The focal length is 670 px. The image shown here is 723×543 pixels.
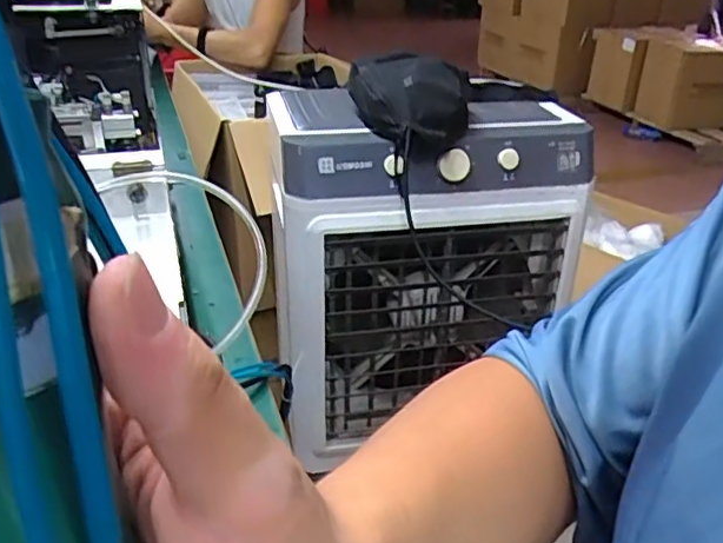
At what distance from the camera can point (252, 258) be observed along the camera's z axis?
902 millimetres

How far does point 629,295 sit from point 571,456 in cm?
8.8

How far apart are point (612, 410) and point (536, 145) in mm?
568

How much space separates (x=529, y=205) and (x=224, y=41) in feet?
2.562

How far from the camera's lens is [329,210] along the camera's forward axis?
2.639 ft

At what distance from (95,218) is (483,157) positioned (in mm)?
653

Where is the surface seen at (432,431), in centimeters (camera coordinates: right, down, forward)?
(3.3, 7.3, 30.3)

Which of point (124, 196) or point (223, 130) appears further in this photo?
point (223, 130)

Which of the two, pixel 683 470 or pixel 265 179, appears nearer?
pixel 683 470

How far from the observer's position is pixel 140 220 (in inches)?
26.82

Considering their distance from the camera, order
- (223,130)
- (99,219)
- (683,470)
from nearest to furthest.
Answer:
(99,219) → (683,470) → (223,130)

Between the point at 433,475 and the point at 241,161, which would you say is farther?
the point at 241,161

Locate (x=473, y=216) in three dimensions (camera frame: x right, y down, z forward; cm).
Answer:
(14.3, -7.0, 84.9)

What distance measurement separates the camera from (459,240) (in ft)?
2.815

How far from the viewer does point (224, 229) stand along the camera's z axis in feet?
2.770

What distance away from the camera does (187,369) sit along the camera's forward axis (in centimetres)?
13.9

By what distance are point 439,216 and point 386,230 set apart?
68mm

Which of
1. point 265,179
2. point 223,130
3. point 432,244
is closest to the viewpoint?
point 432,244

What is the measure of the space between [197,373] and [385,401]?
35.71 inches

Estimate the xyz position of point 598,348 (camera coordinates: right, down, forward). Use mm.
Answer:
(118, 38, 330)

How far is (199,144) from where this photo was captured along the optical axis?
1.082 meters

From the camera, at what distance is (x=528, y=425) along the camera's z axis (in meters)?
0.341

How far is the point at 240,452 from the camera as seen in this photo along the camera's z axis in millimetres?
150
